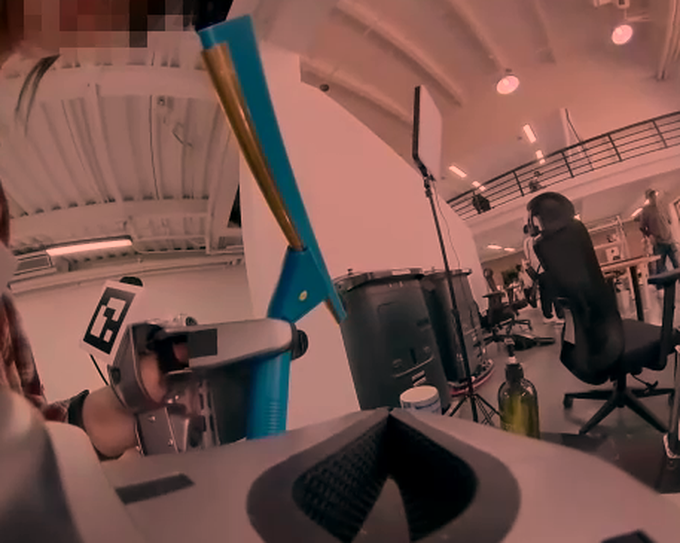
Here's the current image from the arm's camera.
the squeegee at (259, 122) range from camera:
0.10 meters
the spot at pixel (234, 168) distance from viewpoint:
2.12 meters
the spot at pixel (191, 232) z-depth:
3.49 meters
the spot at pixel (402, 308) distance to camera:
1.18 meters
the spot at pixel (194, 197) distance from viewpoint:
2.75 meters
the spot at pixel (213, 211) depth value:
2.75 meters
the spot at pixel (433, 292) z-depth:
1.61 meters
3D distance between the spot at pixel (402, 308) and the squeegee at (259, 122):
1.17 meters
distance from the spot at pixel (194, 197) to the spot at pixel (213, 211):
0.36 meters
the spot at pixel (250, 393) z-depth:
0.16 meters
